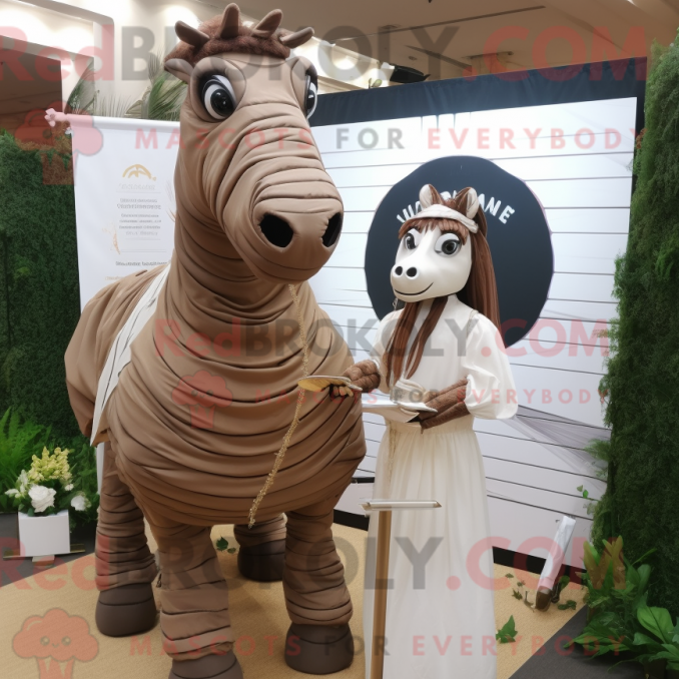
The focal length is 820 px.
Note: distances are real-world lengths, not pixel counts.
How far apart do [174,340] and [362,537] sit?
1836 mm

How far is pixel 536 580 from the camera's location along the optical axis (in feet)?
10.2

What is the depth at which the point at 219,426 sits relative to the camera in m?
2.00

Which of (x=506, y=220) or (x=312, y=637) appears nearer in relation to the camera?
(x=312, y=637)

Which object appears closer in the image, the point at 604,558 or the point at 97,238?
the point at 604,558

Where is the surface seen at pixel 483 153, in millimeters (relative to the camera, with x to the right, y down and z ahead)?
(551, -711, 3135)

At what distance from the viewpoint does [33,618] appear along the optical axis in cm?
279

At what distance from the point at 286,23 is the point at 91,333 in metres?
5.45

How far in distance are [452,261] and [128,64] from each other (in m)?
4.23

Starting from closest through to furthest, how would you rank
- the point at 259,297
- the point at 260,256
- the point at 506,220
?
the point at 260,256
the point at 259,297
the point at 506,220

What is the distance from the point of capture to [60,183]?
401cm

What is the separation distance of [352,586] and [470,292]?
1392 millimetres

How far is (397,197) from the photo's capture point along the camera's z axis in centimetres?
337

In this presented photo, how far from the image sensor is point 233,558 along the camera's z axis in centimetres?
332

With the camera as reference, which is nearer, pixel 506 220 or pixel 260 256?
pixel 260 256

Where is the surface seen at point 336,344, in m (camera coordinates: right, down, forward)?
(-0.01, 0.01, 2.25)

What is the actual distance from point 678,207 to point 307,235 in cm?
133

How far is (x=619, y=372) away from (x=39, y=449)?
2.73 metres

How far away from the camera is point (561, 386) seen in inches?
120

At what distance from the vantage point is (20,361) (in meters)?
4.02

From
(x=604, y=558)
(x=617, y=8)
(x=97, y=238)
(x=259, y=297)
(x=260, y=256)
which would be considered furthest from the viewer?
(x=617, y=8)

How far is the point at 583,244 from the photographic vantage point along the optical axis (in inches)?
116

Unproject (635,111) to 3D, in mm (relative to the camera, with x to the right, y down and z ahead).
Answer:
(1017, -783, 2809)
